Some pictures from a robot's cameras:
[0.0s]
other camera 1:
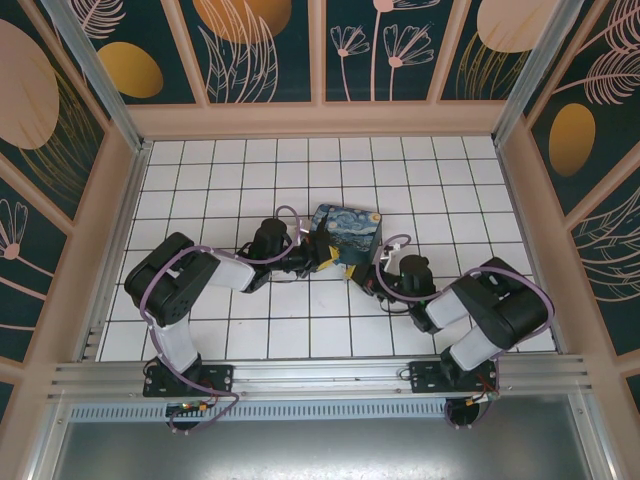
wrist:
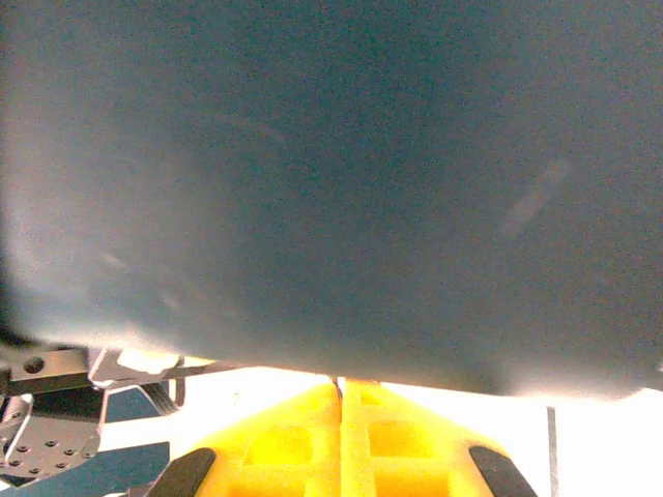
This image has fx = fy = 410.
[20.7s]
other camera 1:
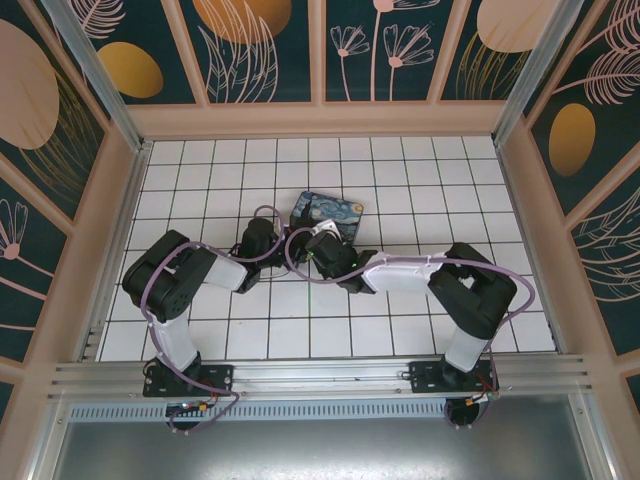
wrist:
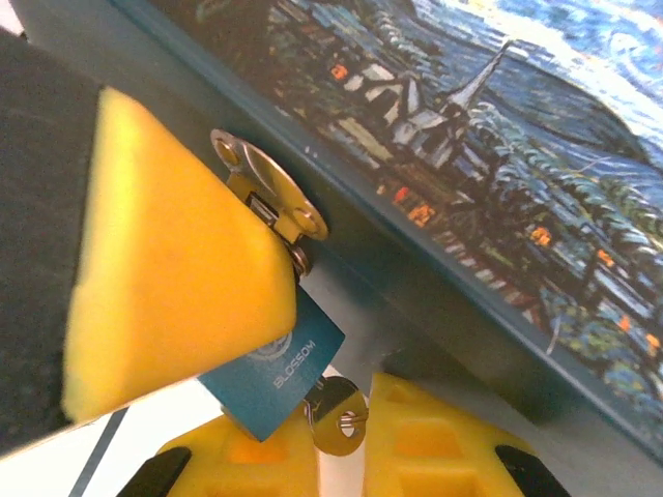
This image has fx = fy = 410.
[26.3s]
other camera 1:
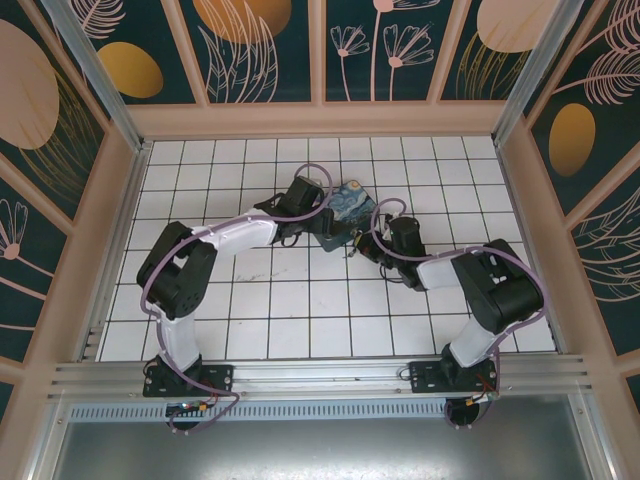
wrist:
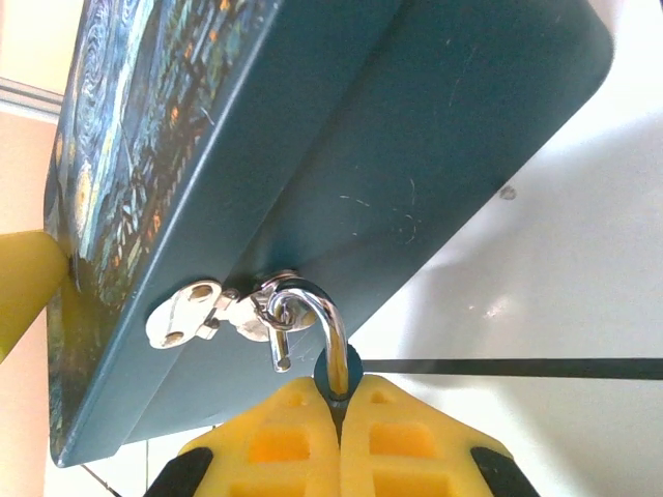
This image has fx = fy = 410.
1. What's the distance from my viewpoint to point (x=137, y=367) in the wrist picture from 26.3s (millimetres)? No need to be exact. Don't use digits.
Ninety-two millimetres
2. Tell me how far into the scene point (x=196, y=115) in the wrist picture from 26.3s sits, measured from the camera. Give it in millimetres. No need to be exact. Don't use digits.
Sixty-two millimetres
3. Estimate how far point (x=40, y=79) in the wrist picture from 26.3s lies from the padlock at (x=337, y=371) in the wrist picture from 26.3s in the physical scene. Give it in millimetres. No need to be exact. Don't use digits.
Seven hundred eighty-four millimetres
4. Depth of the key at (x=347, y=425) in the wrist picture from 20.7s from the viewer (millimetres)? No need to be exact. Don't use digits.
Seventy-three millimetres
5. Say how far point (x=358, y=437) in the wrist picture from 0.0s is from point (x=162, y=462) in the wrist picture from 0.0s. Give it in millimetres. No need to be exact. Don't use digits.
Seven hundred seventy-two millimetres
